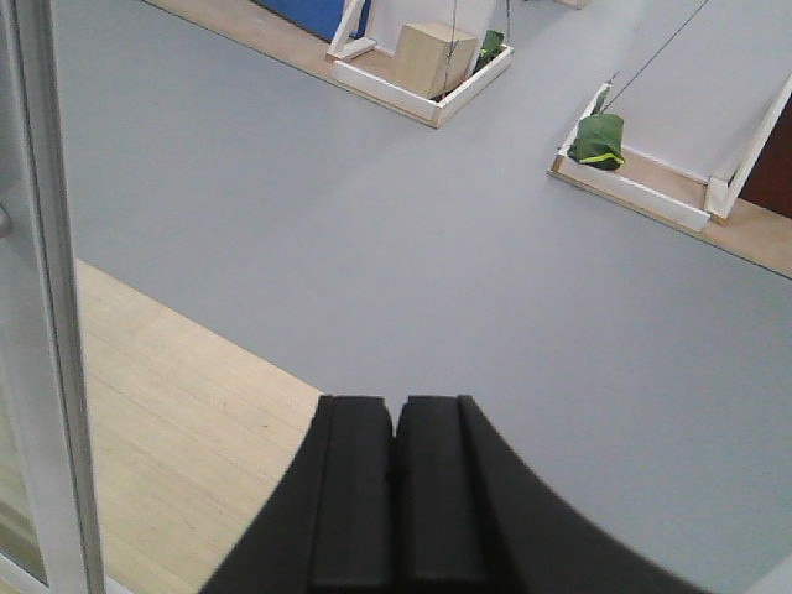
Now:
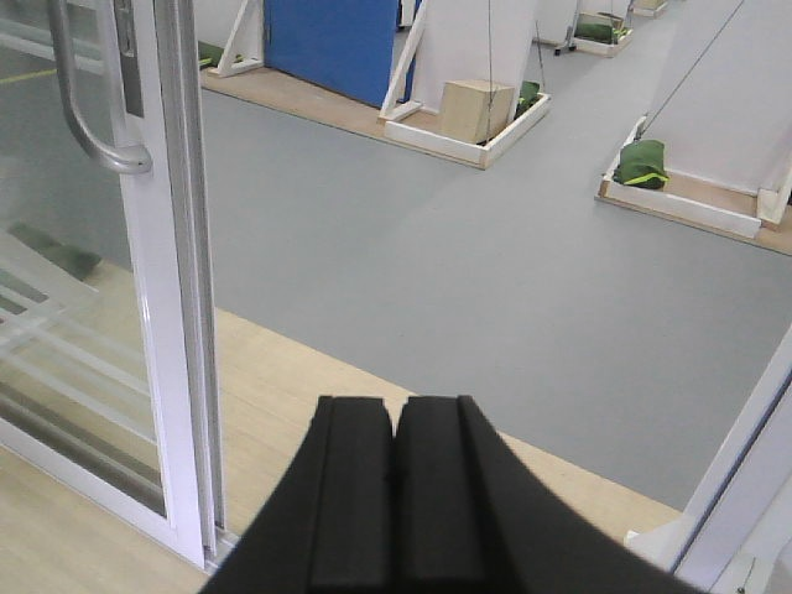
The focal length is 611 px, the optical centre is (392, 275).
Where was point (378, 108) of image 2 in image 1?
[327, 41]
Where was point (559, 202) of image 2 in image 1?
[511, 174]
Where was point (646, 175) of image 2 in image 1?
[603, 154]
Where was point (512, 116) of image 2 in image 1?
[472, 70]
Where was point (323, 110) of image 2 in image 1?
[265, 37]
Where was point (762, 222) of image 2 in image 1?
[711, 216]
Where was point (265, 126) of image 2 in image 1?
[196, 50]
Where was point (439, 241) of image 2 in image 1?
[380, 212]
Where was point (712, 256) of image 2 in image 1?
[657, 250]
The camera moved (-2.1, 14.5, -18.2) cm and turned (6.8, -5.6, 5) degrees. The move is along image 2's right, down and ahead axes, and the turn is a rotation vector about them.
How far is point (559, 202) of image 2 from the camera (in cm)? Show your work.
In image 1: (511, 174)
Lens distortion: small
With the camera's turn undone = (511, 174) rotated by (-6.8, 5.6, -5) degrees = (566, 233)
Shift in y = 233 - 202 = 31 px
Pixels from centre = 233 - 275 = -42 px
Depth = (focal length × move down - pixels from centre × move ahead) / shift = (611 × 14.5 - (-42) × (-18.2)) / 31 = (8859.5 - 764.4) / 31 = 8095.1 / 31 = 261.1 cm
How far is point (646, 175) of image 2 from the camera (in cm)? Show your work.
In image 1: (603, 154)
Lens distortion: small
With the camera's turn undone = (603, 154) rotated by (-6.8, 5.6, -5) degrees = (659, 204)
Shift in y = 204 - 175 = 29 px
Pixels from centre = 204 - 275 = -71 px
Depth = (focal length × move down - pixels from centre × move ahead) / shift = (611 × 14.5 - (-71) × (-18.2)) / 29 = (8859.5 - 1292.2) / 29 = 7567.3 / 29 = 260.9 cm
